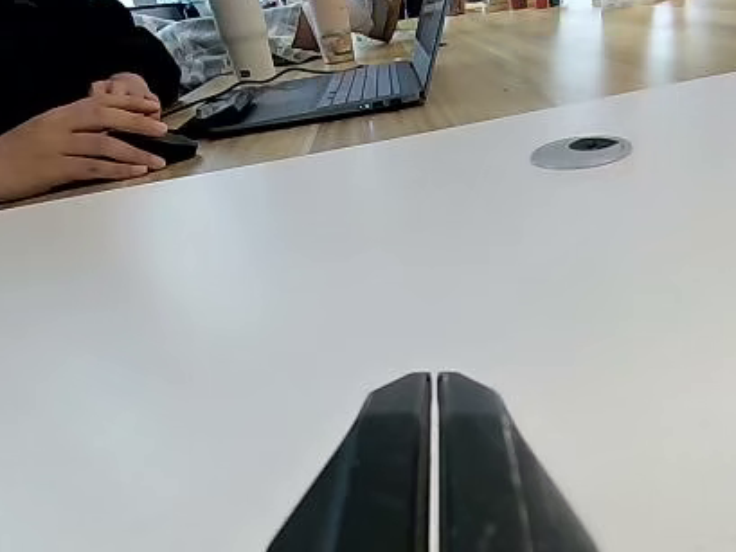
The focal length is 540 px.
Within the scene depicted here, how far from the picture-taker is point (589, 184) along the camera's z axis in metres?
0.278

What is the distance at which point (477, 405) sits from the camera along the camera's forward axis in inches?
3.04

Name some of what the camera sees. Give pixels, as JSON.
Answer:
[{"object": "wooden desk", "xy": [690, 33]}, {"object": "laptop", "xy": [364, 89]}]

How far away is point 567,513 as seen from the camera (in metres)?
0.061

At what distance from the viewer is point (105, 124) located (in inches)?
21.57

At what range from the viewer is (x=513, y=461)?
6.5 centimetres

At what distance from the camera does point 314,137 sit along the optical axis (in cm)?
54.9

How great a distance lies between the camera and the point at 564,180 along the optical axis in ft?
0.942

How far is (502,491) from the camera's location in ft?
0.201
